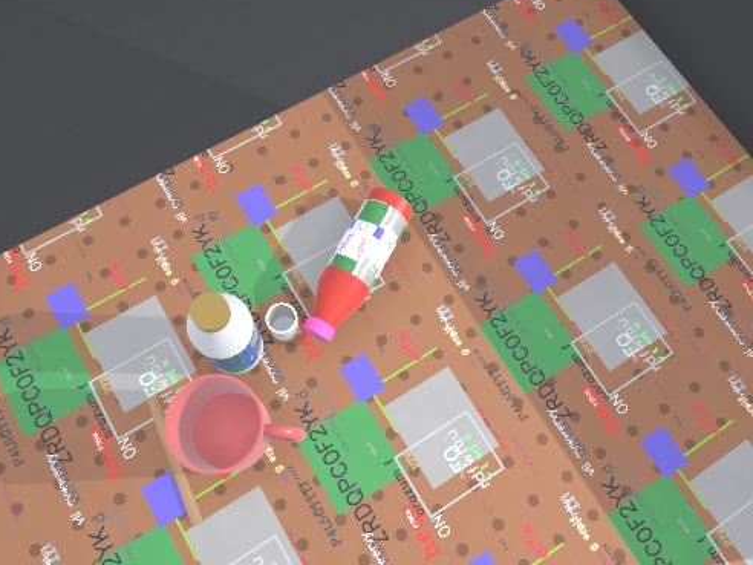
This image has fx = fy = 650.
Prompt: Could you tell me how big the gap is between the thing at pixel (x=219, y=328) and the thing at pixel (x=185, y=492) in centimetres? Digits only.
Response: 6.1

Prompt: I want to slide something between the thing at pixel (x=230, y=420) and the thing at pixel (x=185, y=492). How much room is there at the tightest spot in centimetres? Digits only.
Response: 1.5

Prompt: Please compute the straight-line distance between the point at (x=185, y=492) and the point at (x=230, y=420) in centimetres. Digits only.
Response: 7.6

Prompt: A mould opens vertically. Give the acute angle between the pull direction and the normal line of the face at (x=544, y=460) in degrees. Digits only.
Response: 0

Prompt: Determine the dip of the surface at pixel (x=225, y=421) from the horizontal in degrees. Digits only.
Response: 0

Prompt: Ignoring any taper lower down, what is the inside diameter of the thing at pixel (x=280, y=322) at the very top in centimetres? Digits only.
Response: 2.6

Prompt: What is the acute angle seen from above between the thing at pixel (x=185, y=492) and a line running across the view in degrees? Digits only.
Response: 65

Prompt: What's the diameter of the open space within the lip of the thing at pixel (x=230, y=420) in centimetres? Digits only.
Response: 7.5

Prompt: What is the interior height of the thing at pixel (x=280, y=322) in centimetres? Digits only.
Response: 4.2

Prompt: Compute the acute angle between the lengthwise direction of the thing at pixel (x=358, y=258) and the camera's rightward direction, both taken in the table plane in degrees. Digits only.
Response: 62

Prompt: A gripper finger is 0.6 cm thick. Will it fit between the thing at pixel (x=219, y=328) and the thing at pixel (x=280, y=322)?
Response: yes

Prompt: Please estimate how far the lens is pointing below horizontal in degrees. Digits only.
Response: 73

